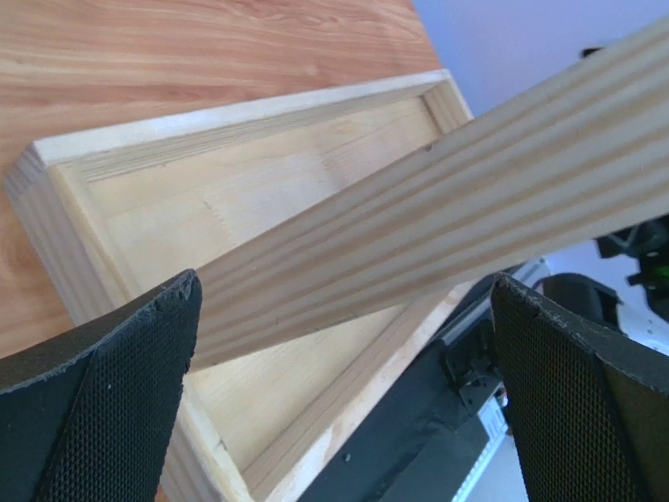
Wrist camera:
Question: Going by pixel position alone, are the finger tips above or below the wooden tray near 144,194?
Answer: Below.

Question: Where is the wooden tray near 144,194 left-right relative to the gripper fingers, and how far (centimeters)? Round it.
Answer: 14 cm to the left.

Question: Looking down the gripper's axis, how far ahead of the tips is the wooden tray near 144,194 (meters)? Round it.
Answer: ~0.15 m.

